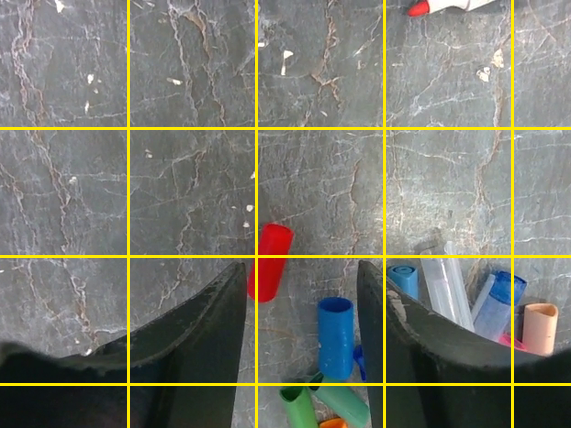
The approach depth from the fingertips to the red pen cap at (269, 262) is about 8 mm.
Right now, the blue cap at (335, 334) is 34 mm from the gripper tips.
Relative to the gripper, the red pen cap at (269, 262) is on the left.
